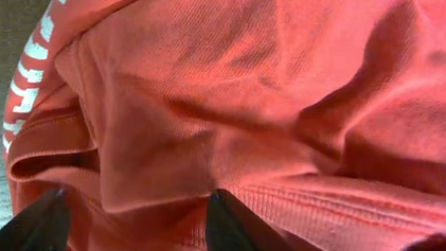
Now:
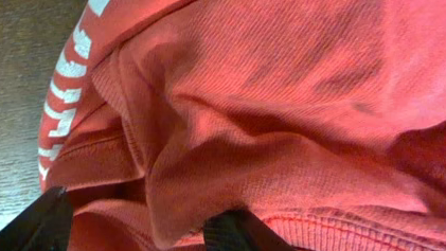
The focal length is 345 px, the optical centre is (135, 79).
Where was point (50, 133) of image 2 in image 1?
[14, 109]
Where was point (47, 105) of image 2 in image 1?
[13, 83]
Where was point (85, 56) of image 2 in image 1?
[49, 40]
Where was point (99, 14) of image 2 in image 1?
[63, 3]
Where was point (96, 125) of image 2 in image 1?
[56, 103]
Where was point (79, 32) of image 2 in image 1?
[46, 18]
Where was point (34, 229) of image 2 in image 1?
on the gripper
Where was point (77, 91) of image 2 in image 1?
[41, 72]
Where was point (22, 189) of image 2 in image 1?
out of view
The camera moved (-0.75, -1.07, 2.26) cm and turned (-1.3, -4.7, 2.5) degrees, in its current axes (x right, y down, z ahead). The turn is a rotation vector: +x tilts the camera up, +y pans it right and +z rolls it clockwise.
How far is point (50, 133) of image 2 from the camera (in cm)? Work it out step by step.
Same point in image 1: (14, 109)
Lens distortion: small
With the camera's turn undone = (14, 109) rotated by (1.3, 4.7, -2.5) degrees = (46, 105)
Shift in y = 105 - 133 = -28 px
Pixels from centre = 105 - 79 = 26 px
Depth = (focal length * move down - pixels from centre * move ahead) / shift = (345 * (-1.07) - 26 * 2.26) / (-28) = (-369.15 - 58.76) / (-28) = -427.91 / (-28) = 15.3 cm
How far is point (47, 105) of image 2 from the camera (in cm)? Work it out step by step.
Same point in image 1: (13, 83)
Lens distortion: small
With the camera's turn undone = (13, 83) rotated by (1.3, 4.7, -2.5) degrees = (44, 80)
Shift in y = 80 - 105 = -25 px
Pixels from centre = 80 - 79 = 1 px
Depth = (focal length * move down - pixels from centre * move ahead) / shift = (345 * (-1.07) - 1 * 2.26) / (-25) = (-369.15 - 2.26) / (-25) = -371.41 / (-25) = 14.9 cm
